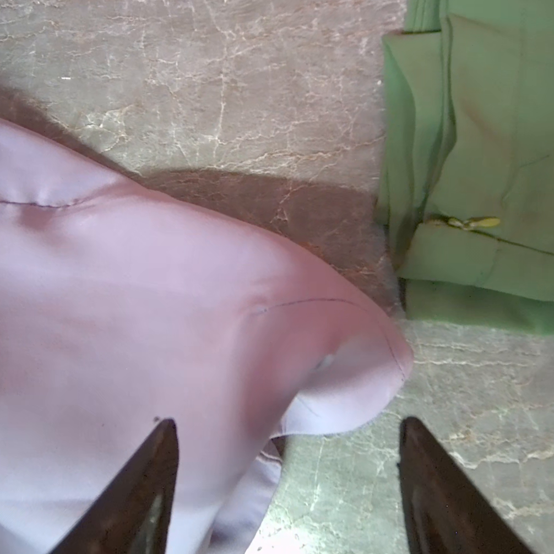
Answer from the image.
With respect to the gripper tips, the lateral displacement of the cloth at pixel (12, 307) is 148 mm to the left.
To be level with the cloth at pixel (12, 307), the gripper must still advance 99 mm.
